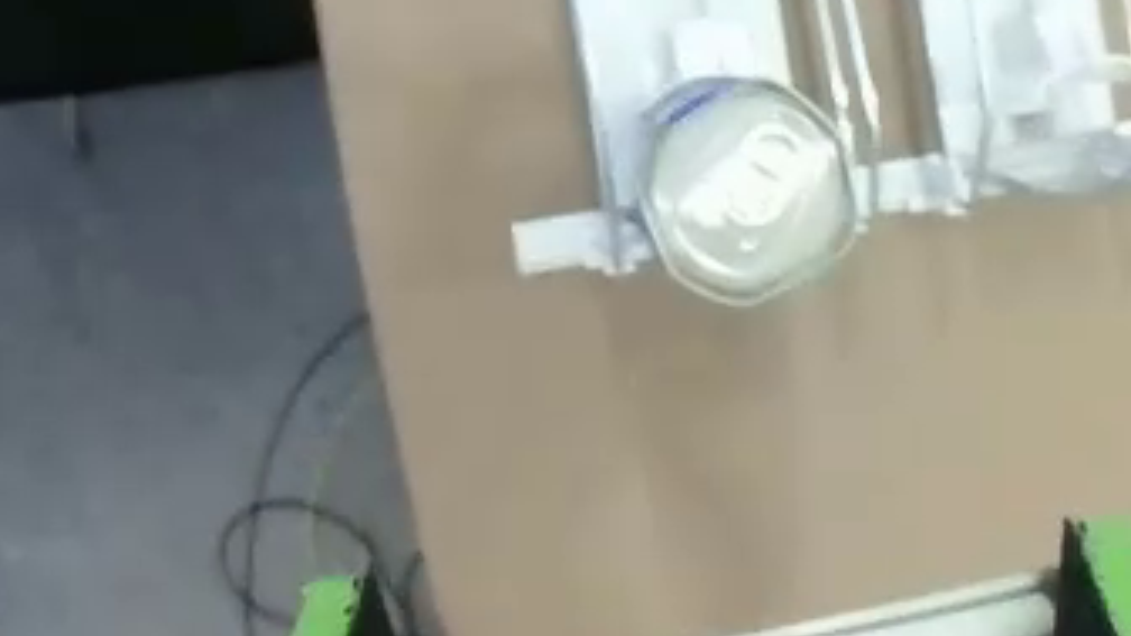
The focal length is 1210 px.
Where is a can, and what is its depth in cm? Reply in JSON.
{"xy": [752, 213], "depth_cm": 27.8}
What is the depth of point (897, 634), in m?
0.589
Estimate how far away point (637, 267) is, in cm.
41.8
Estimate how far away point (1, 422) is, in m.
1.293
